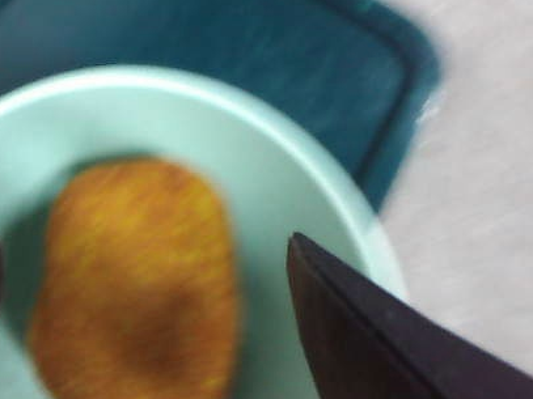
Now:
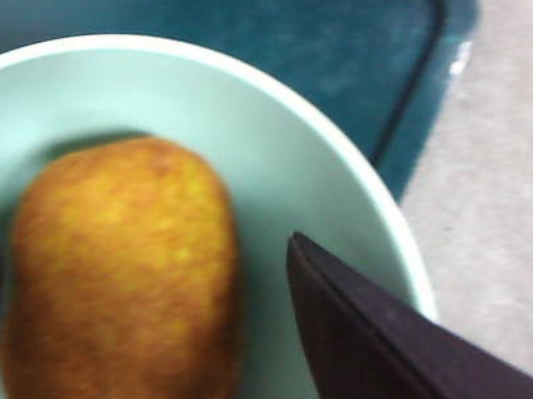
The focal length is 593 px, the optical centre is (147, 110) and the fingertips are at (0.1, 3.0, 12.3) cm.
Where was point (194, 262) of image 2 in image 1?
[201, 263]
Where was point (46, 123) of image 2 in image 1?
[72, 143]
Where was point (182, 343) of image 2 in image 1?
[189, 330]
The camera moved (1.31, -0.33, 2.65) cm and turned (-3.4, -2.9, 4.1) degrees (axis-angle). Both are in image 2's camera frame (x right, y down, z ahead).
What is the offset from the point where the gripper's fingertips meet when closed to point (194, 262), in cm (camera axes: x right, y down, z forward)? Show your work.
Same point in image 1: (201, 263)
Lens distortion: small
Corrected for the turn = (201, 263) rotated by (3.4, 2.9, -4.1) degrees = (240, 222)
Disparity in x = 240 - 194 = 46 px
Pixels from centre = 240 - 147 = 93 px
Depth = (focal length * move right - pixels from centre * move ahead) / disparity = (593 * 1.31 - 93 * 2.65) / 46 = (776.83 - 246.45) / 46 = 530.38 / 46 = 11.5 cm
Right of the camera = (x - centre x) * depth / focal length = (194 - 147) * 11.5 / 593 = 0.9 cm
Down from the camera = (y - centre y) * depth / focal length = (262 - 110) * 11.5 / 593 = 2.9 cm
Offset = (right, down, depth) - fingertips = (0.9, 2.9, 11.5) - (0.1, 3.0, 12.3) = (0.8, -0.1, -0.8) cm
Would the fingertips close on that exact spot? yes
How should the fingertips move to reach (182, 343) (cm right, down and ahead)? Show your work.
Same point in image 1: (189, 330)
Lens distortion: small
Corrected for the turn = (189, 330) rotated by (3.4, 2.9, -4.1) degrees = (232, 287)
Disparity in y = 287 - 343 = -56 px
Pixels from centre = 287 - 110 = 177 px
Depth = (focal length * move down - pixels from centre * move ahead) / disparity = (593 * (-0.33) - 177 * 2.65) / (-56) = (-195.69 - 469.05) / (-56) = -664.74 / (-56) = 11.9 cm
Right of the camera = (x - centre x) * depth / focal length = (182 - 147) * 11.9 / 593 = 0.7 cm
Down from the camera = (y - centre y) * depth / focal length = (343 - 110) * 11.9 / 593 = 4.7 cm
Offset = (right, down, depth) - fingertips = (0.7, 4.7, 11.9) - (0.1, 3.0, 12.3) = (0.6, 1.7, -0.4) cm
Would the fingertips close on that exact spot? maybe
